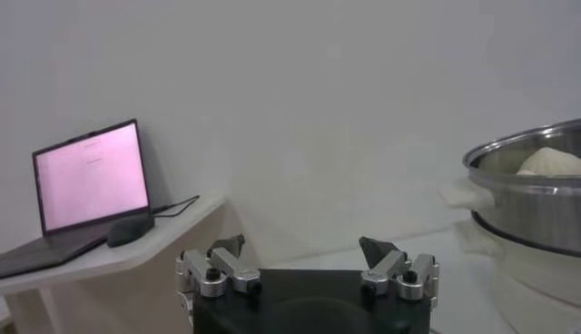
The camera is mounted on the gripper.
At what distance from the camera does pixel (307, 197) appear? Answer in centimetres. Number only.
73.1

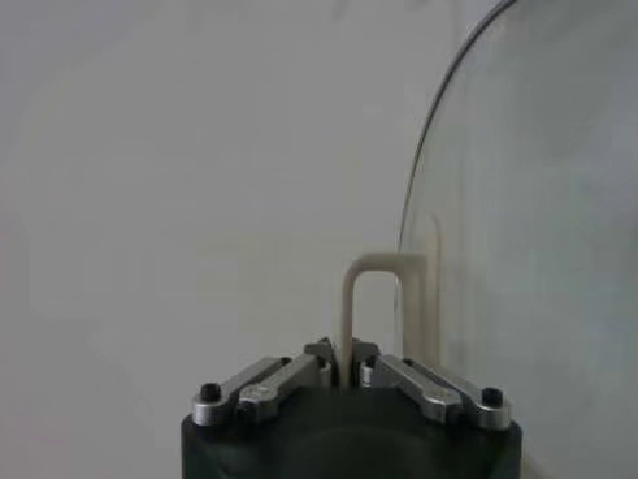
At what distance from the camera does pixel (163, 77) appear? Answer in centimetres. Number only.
57.6

